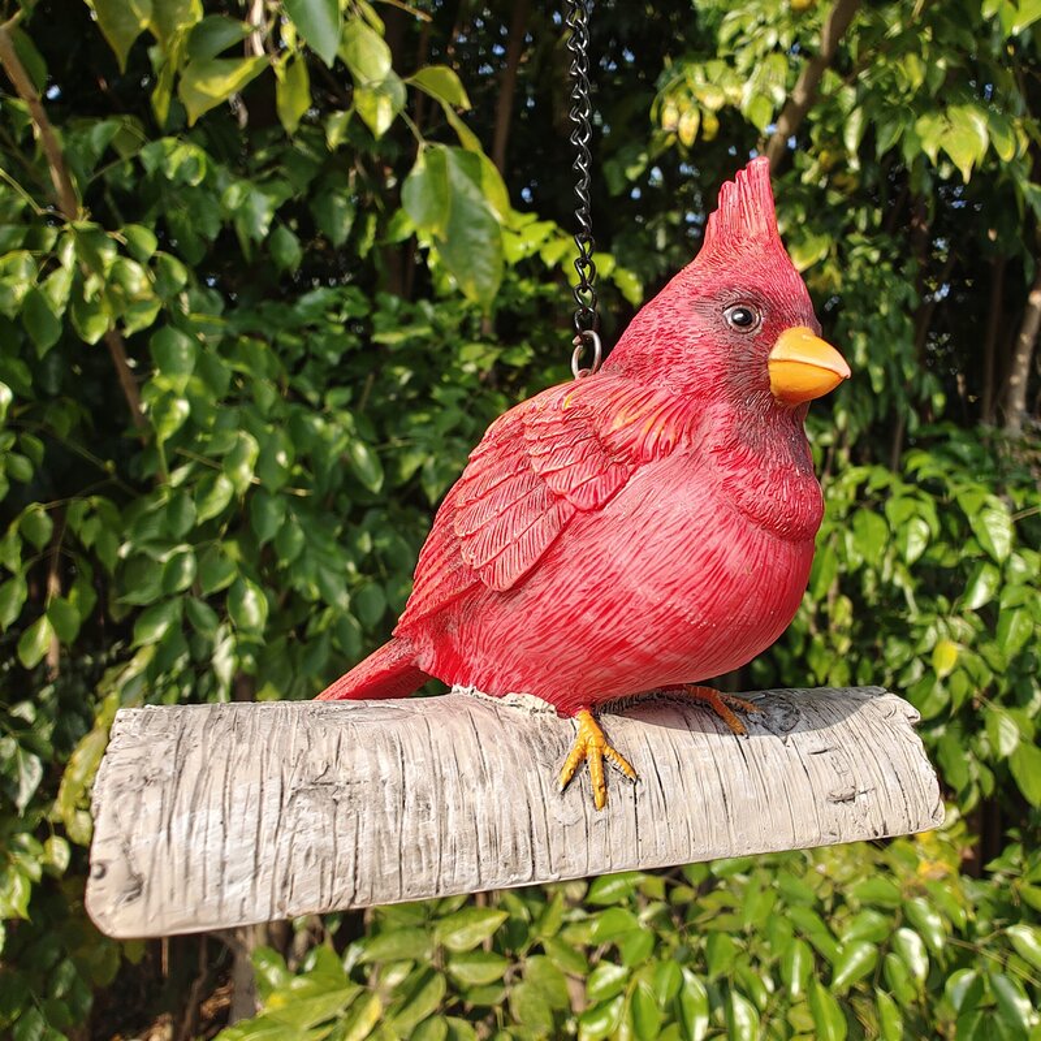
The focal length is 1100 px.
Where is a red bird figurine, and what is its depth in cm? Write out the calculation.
Position in the image: (638, 502)
Edges: (497, 690), (799, 279)
Size in the image = √((799 - 497)² + (690 - 279)²) = 510 px
Real size ≈ 16.2 cm
Depth = focal length · real size / size in the image = 1100 · 16.2 / 510 = 34.9 cm
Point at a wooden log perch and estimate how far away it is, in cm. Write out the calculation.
Position in the image: (471, 798)
Edges: (94, 837), (927, 765)
Size in the image = √((927 - 94)² + (837 - 765)²) = 836 px
Real size ≈ 26.5 cm
Depth = focal length · real size / size in the image = 1100 · 26.5 / 836 = 34.9 cm
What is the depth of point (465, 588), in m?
0.378
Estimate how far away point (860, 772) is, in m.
0.402
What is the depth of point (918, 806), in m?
0.404
